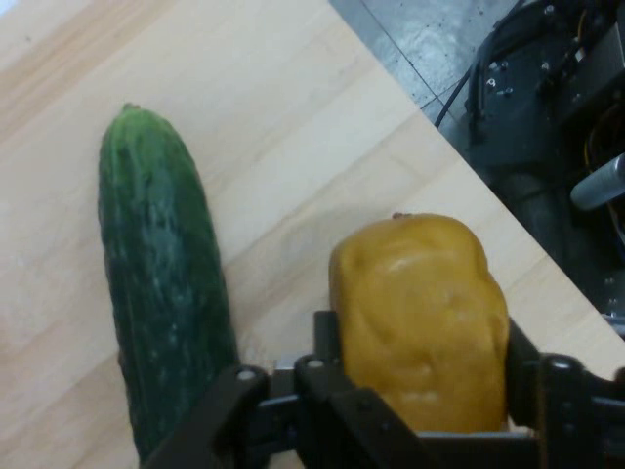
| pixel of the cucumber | (161, 283) |
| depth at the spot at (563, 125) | 0.626 m. |
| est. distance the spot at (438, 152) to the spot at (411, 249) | 0.067 m. |
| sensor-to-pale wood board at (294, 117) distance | 0.229 m. |
